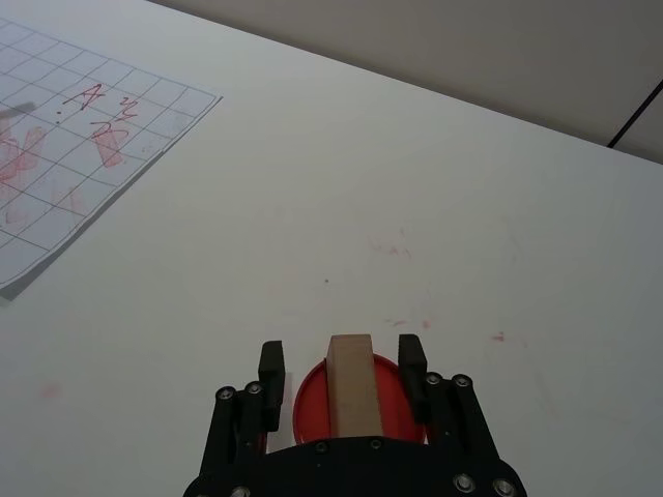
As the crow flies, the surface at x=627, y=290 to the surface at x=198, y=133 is 31.7 cm.
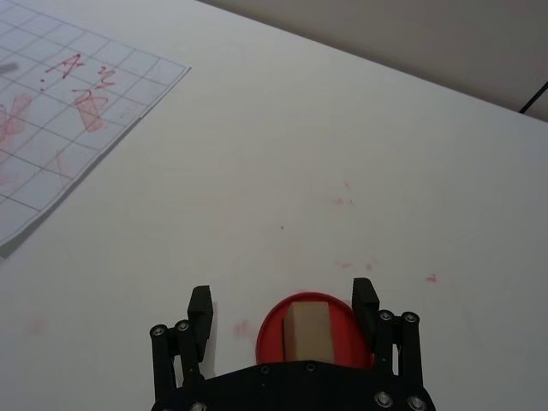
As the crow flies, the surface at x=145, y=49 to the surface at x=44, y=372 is 26.2 cm.
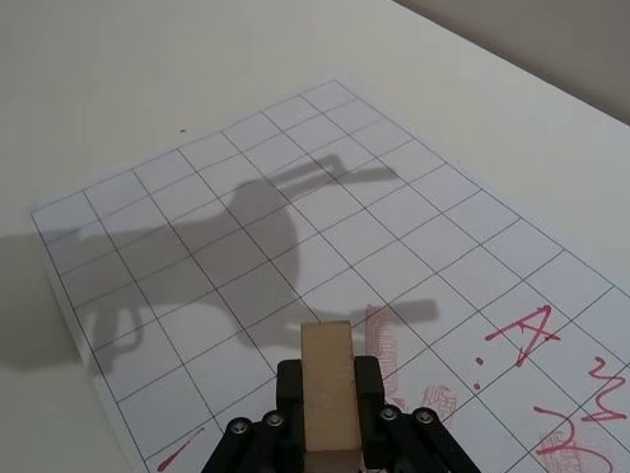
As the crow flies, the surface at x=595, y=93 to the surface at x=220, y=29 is 25.0 cm.
